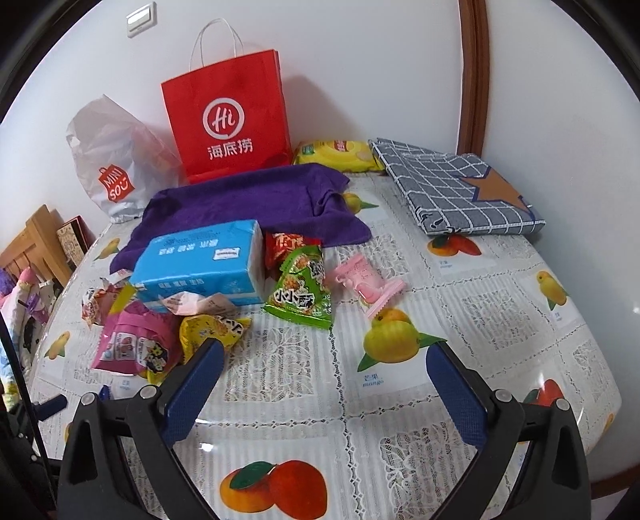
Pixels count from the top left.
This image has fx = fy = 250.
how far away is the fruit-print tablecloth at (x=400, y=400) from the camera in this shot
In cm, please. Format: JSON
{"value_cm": 17.2}

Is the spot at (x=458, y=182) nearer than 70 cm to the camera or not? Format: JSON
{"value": true}

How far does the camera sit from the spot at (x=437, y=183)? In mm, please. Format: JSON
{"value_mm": 398}

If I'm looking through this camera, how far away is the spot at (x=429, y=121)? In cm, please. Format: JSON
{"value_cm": 51.0}

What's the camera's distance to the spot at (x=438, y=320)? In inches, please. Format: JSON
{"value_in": 8.9}

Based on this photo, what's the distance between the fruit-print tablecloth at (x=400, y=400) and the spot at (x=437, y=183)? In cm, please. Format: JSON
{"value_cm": 37.8}

